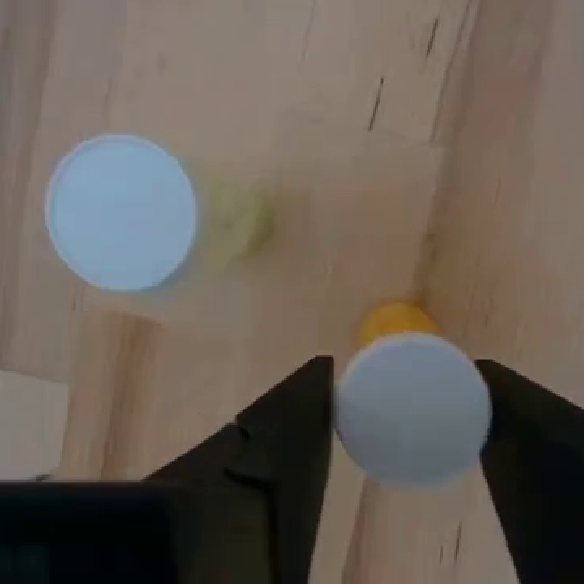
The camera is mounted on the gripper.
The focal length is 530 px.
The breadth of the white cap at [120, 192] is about 2.6 centimeters.
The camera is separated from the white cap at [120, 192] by 8.6 centimeters.
